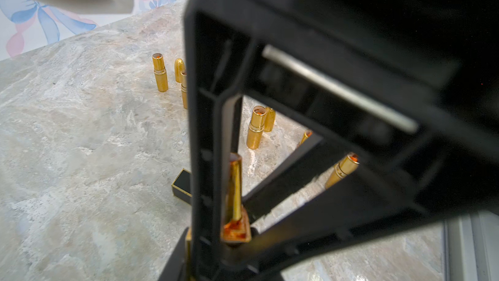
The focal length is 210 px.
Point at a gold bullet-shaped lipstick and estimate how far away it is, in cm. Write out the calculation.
Pixel: (161, 75)
Endpoints: (156, 53), (164, 91)
Size in pixels = sqrt((164 - 156)**2 + (91 - 53)**2) = 39 px
Physical size ~ 6.1 cm
Distance from the camera = focal length * physical size / size in pixels = 210 * 6.1 / 39 = 32.8 cm
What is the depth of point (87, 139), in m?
0.29
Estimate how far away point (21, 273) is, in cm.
18.3
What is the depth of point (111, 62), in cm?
42.0
